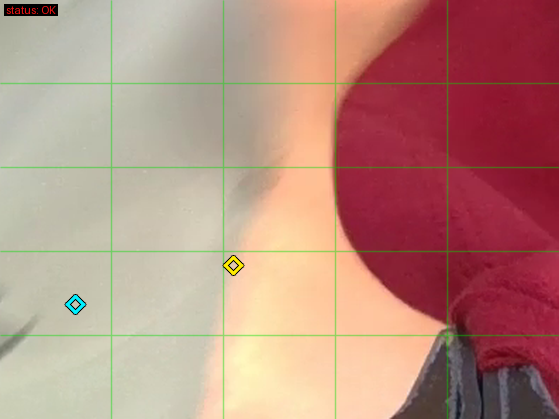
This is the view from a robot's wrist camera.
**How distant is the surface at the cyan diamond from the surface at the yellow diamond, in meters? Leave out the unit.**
0.056

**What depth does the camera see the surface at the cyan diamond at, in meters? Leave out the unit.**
0.338

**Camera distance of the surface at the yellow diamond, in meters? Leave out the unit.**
0.356

